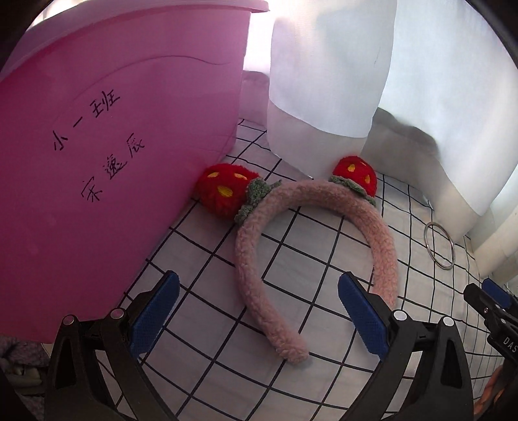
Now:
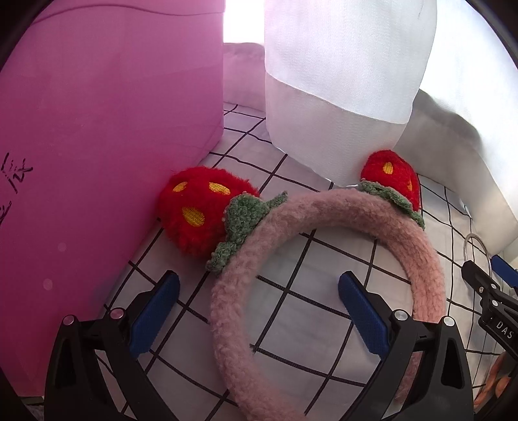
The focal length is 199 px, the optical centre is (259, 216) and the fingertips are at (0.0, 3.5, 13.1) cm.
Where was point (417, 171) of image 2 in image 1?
[383, 172]
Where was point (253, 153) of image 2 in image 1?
[257, 157]
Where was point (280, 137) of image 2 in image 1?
[277, 146]
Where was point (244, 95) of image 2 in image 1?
[250, 112]
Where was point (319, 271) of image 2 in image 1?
[302, 232]
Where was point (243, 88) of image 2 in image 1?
[250, 107]
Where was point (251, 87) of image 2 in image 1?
[256, 106]
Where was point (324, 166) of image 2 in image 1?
[307, 167]
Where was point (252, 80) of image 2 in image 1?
[256, 101]
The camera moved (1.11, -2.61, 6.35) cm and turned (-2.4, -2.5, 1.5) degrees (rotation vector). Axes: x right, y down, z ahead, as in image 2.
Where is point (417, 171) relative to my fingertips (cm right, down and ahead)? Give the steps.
Same point in image 1: (383, 172)
Lens distortion: too large to triangulate
Depth ≈ 15.9 cm
Right of the camera ≈ 17.0 cm
Down from the camera ≈ -4.8 cm
Offset = (right, down, depth) - fingertips = (17.0, -4.8, 15.9) - (0.0, 3.5, 13.1) = (17.0, -8.3, 2.8) cm
Between the fingers? no
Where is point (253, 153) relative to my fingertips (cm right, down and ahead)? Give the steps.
Same point in image 1: (257, 157)
Lens distortion: small
With the camera's turn undone = (257, 157) rotated by (2.4, 2.5, -1.5) degrees = (264, 148)
Shift in x = 264 - 253 = 11 px
Pixels from centre = 264 - 259 = 5 px
Depth = (focal length · move right - pixels from centre · move ahead) / shift = (199 · 1.11 - 5 · 6.35) / 11 = (220.89 - 31.75) / 11 = 189.14 / 11 = 17.2 cm
Right of the camera ≈ -0.6 cm
Down from the camera ≈ -5.7 cm
Offset = (right, down, depth) - fingertips = (-0.6, -5.7, 17.2) - (0.0, 3.5, 13.1) = (-0.6, -9.2, 4.1) cm
Between the fingers? no
